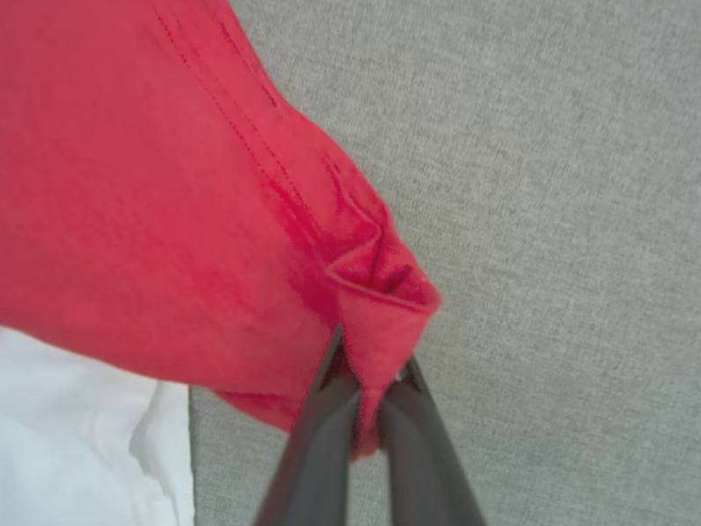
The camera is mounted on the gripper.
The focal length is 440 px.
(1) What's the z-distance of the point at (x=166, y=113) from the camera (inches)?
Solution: I'd estimate 6.1 inches.
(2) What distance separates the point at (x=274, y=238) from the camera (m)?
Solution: I'd estimate 0.158 meters.
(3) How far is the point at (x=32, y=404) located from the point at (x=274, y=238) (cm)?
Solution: Close to 11.2 centimeters.
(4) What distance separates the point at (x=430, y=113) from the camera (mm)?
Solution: It's roughly 157 millimeters from the lens.
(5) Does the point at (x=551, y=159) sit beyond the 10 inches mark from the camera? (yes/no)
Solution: no
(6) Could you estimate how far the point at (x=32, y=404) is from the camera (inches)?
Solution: Its depth is about 6.3 inches.
